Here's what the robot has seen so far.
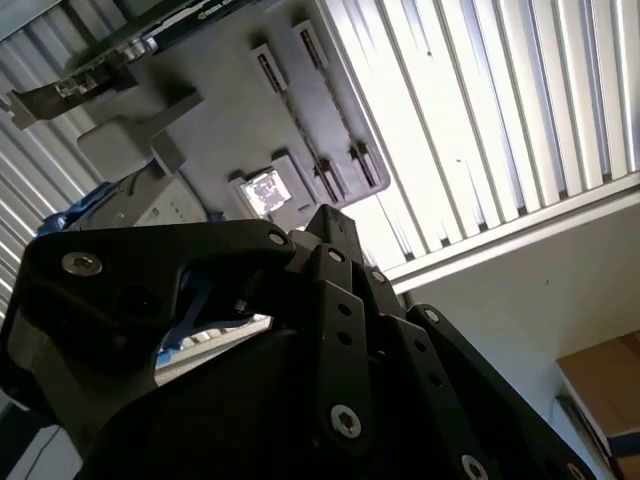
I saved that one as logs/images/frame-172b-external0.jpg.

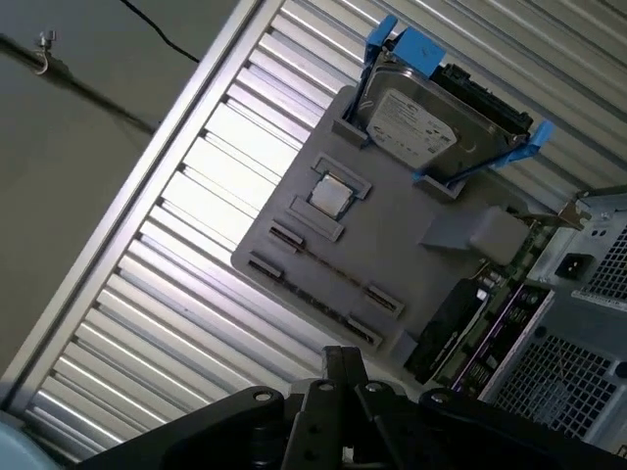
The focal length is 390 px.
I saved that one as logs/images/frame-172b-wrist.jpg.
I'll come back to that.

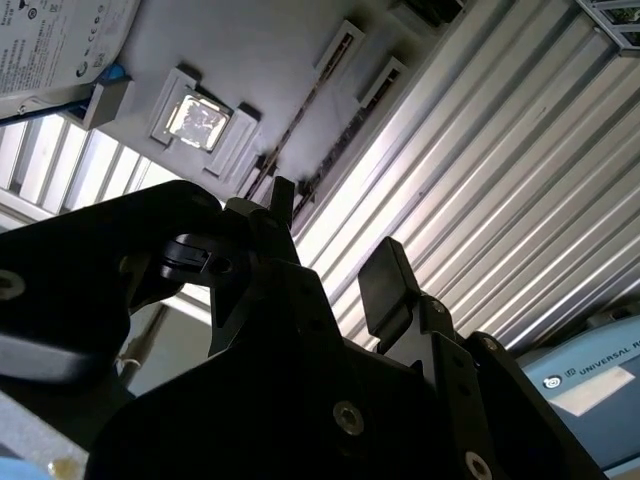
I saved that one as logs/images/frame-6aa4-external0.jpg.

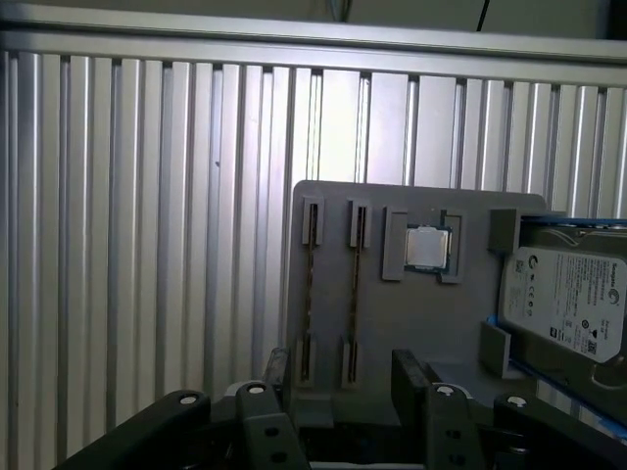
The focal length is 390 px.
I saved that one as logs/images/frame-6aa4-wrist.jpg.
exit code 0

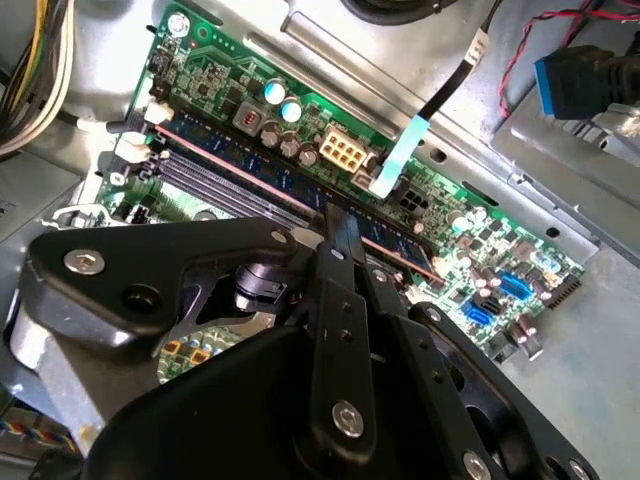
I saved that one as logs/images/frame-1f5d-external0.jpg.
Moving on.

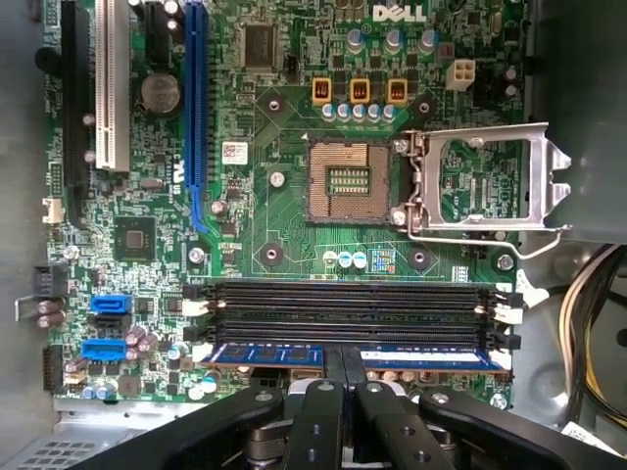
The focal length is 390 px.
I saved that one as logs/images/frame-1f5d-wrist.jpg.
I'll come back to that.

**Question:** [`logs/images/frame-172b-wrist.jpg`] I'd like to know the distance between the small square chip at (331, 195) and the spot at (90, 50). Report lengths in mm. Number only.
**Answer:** 1145

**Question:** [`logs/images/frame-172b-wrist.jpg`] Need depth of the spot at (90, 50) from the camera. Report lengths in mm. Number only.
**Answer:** 1128

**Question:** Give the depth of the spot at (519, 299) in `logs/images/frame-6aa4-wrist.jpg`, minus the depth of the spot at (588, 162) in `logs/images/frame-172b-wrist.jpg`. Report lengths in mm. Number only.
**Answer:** -95

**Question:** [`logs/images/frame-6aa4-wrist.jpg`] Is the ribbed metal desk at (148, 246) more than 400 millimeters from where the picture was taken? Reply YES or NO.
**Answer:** NO.

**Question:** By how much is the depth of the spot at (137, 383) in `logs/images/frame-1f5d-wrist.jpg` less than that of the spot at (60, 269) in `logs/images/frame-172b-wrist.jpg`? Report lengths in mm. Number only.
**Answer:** 935

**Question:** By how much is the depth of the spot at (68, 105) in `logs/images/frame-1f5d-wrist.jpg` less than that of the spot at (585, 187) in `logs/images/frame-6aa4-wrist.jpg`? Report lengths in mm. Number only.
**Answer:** 132

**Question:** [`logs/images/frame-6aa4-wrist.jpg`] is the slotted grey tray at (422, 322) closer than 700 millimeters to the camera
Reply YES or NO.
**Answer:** YES.

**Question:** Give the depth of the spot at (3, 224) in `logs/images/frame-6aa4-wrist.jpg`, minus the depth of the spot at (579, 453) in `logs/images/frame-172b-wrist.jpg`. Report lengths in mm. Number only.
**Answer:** 227

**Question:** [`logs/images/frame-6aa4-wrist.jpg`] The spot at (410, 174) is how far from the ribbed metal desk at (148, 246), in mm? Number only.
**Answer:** 221

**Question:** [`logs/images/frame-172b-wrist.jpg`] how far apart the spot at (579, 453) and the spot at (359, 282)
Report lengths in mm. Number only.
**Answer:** 289

